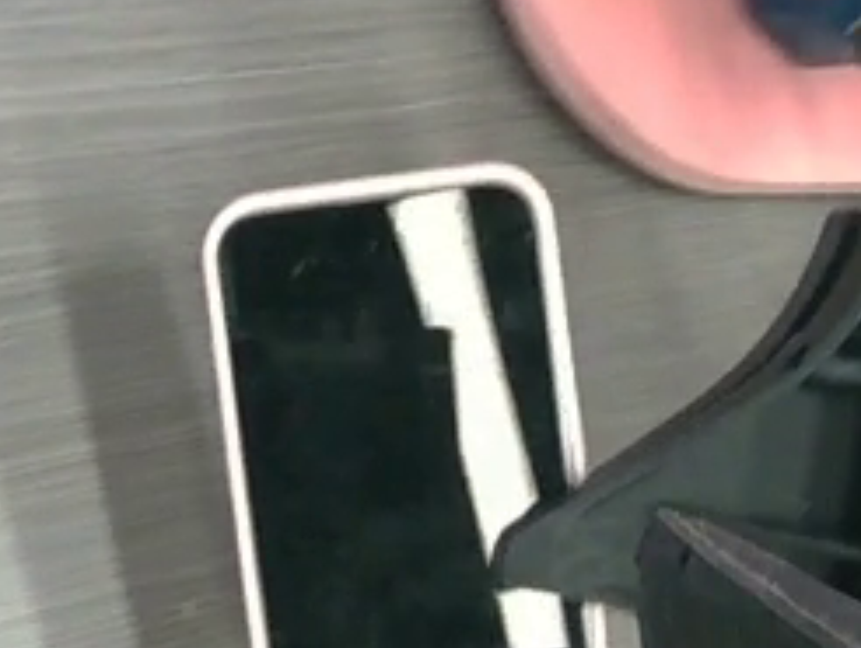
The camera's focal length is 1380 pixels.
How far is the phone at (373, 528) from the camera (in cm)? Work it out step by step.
Physical size ≈ 6.8 cm
Endpoints: (240, 545), (525, 510)
Size in the image = √((525 − 240)² + (545 − 510)²) = 287 px
Distance from the camera = focal length × physical size / size in the image = 1380 × 6.8 / 287 = 32.7 cm
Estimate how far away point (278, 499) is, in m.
0.323
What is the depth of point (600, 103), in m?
0.464
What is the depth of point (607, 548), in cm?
31.1
